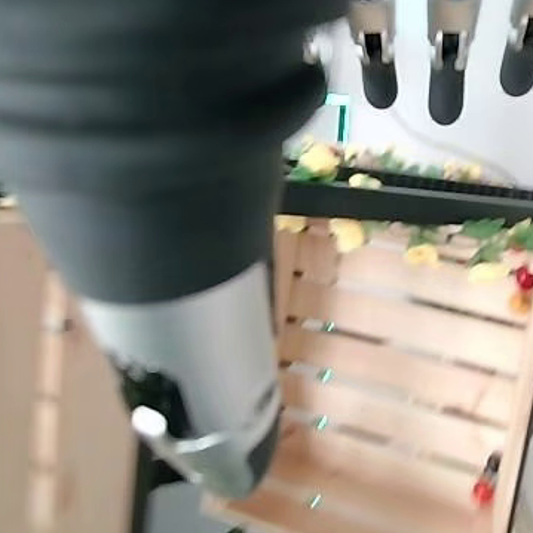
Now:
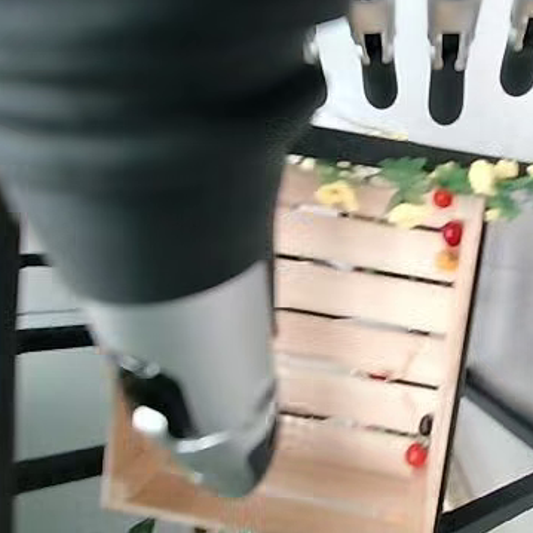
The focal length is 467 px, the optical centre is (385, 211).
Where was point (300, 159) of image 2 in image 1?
[389, 223]
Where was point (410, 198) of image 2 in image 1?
[488, 257]
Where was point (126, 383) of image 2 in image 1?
on the gripper
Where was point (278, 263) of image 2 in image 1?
[357, 297]
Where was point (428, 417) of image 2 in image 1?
[496, 456]
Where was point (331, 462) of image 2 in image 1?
[402, 489]
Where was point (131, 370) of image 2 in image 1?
on the gripper
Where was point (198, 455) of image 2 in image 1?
on the gripper
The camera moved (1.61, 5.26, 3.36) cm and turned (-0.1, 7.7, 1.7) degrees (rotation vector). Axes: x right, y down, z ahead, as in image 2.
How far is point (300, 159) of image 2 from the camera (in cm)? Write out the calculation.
Same point in image 1: (389, 223)
Lens distortion: small
Without the rotation = (389, 223) rotated by (0.1, -7.7, -1.7) degrees = (326, 223)
Disparity in y = 223 - 159 = 64 px
Pixels from centre = 223 - 211 = 12 px
Depth = (focal length * move down - pixels from centre * move ahead) / disparity = (467 * 5.26 - 12 * 3.36) / 64 = (2456.42 - 40.32) / 64 = 2416.1 / 64 = 37.8 cm
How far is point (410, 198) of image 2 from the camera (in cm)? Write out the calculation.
Same point in image 1: (488, 257)
Lens distortion: small
Without the rotation = (488, 257) rotated by (0.1, -7.7, -1.7) degrees = (425, 253)
Disparity in y = 253 - 198 = 55 px
Pixels from centre = 253 - 211 = 42 px
Depth = (focal length * move down - pixels from centre * move ahead) / disparity = (467 * 5.26 - 42 * 3.36) / 55 = (2456.42 - 141.12) / 55 = 2315.3 / 55 = 42.1 cm
